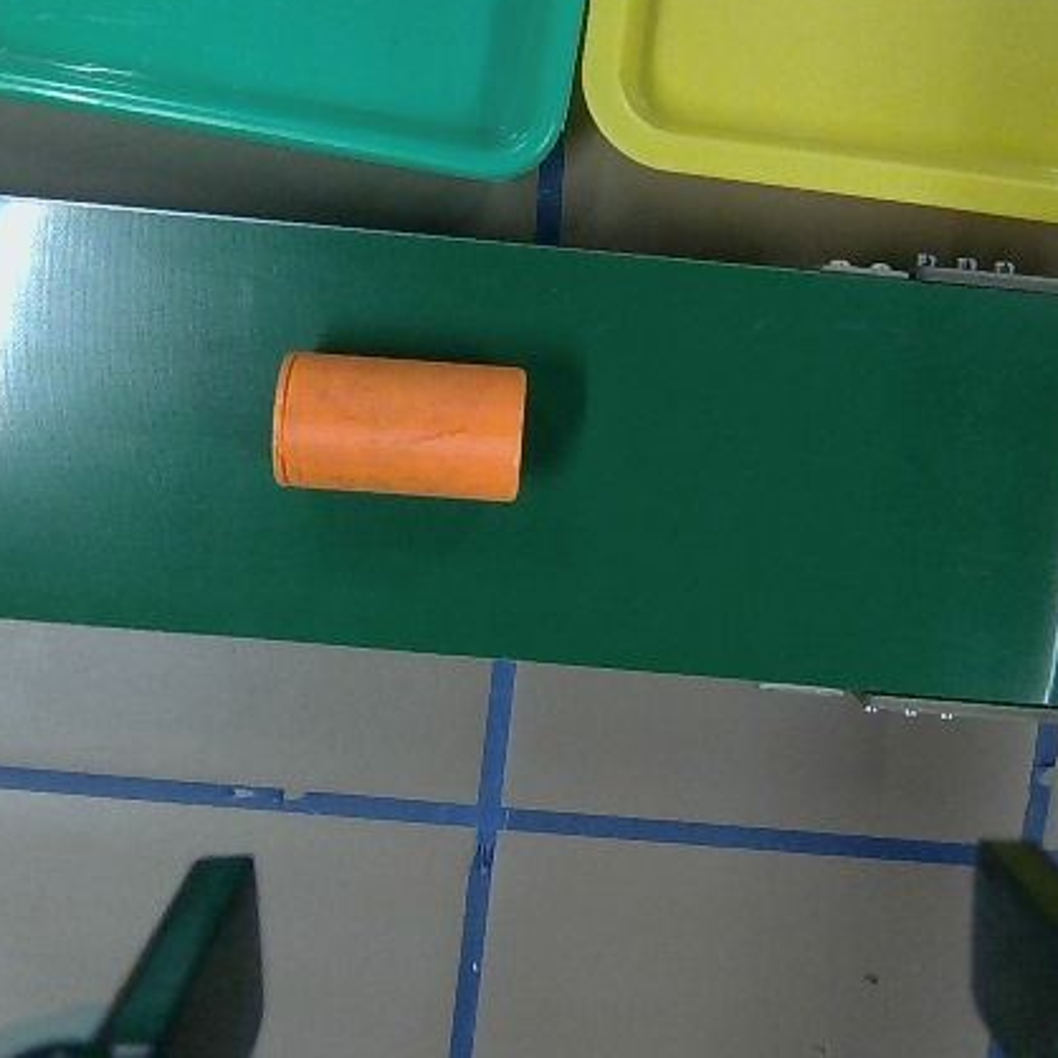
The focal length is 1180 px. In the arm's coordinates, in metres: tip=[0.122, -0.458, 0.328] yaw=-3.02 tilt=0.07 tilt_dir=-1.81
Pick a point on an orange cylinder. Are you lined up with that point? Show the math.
Orange cylinder: pixel (360, 423)
Spot straight below the gripper: (539, 575)
Offset right in the picture ≈ -0.058 m
Offset up in the picture ≈ 0.058 m
Picture right, in the arm's axes = (cos(yaw), sin(yaw)) = (cos(-3.02), sin(-3.02)) = (-0.993, -0.121)
Picture up, in the arm's axes = (-sin(yaw), cos(yaw)) = (0.121, -0.993)
Move = offset right × picture right + offset up × picture up = -0.058 × (-0.993, -0.121) + 0.058 × (0.121, -0.993) = (0.065, -0.051) m
Target = tip + move = (0.122, -0.458) + (0.065, -0.051) = (0.187, -0.509) m
Distance to move = √(0.065² + (-0.051)²) = 0.083 m
Lined up (within 0.02 m)? 0.083 ≥ 0.02, so no
